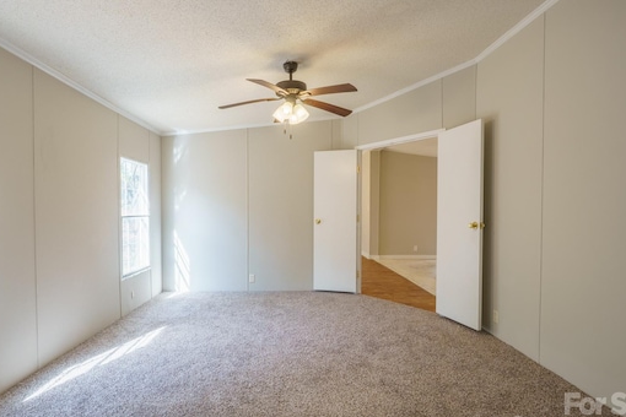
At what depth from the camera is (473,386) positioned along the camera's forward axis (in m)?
2.21

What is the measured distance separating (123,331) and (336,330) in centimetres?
238

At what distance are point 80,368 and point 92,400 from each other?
614 millimetres

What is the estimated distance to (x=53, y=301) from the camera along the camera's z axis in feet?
8.34

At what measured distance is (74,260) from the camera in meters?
2.82

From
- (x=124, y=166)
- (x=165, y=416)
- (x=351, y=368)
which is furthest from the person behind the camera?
(x=124, y=166)

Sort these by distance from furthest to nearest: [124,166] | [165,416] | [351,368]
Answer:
[124,166]
[351,368]
[165,416]

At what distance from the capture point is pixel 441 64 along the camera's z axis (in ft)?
10.0

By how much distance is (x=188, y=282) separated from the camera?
4742 mm

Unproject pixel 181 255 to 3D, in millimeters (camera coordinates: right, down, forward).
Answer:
(-2237, 789, 4757)

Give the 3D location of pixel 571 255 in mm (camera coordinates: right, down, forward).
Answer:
(1816, 332, 2168)

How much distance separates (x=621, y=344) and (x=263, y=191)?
400 cm

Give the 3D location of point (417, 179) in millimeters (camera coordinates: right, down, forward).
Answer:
(2813, -795, 8068)

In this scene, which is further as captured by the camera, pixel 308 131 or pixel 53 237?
pixel 308 131

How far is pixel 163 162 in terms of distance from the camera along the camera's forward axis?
4725 mm

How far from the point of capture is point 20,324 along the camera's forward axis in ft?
7.23

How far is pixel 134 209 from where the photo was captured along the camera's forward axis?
4120 millimetres

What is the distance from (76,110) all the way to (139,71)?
843 millimetres

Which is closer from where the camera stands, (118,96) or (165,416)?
(165,416)

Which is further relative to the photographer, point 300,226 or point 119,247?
point 300,226

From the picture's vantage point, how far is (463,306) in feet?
10.5

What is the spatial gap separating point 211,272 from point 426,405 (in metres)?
3.65

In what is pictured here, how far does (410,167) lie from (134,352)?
7.32 metres
